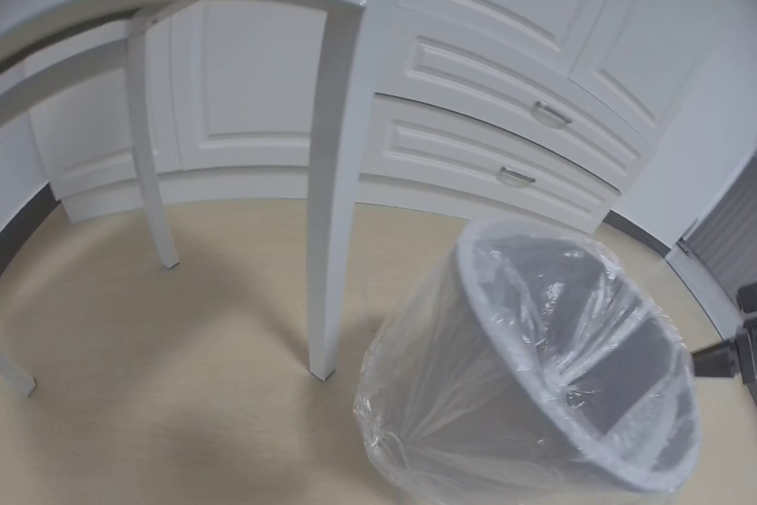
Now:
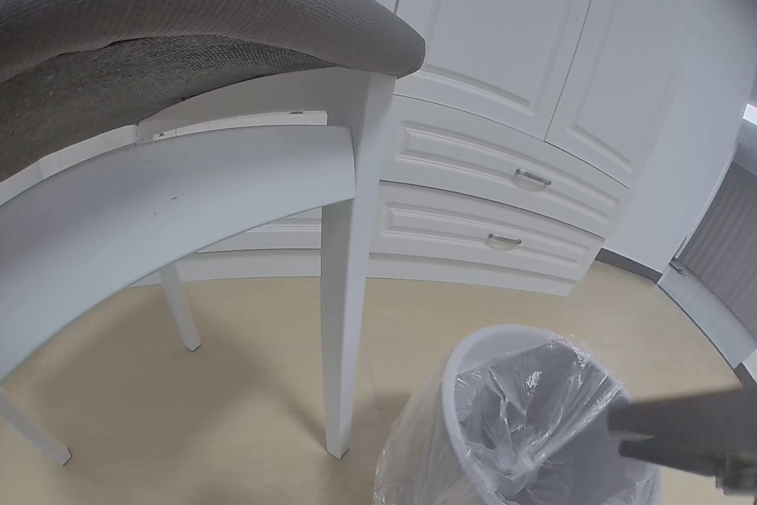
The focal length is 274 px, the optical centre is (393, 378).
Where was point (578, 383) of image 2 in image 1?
[606, 299]
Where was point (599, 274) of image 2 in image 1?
[608, 237]
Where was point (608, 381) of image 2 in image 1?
[638, 299]
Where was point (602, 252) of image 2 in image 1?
[612, 214]
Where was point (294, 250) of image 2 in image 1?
[288, 168]
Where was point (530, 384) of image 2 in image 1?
[551, 295]
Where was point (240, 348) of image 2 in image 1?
[222, 265]
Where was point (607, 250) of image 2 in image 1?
[618, 214]
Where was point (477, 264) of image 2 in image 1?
[486, 199]
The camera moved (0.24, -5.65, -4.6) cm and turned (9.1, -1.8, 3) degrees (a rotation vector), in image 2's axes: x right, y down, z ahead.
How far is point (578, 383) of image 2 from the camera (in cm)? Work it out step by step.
In image 1: (606, 299)
Lens distortion: too large to triangulate
Estimated depth ≈ 26.3 cm
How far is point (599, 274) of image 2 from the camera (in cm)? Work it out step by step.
In image 1: (608, 237)
Lens distortion: too large to triangulate
Estimated depth ≈ 124.6 cm
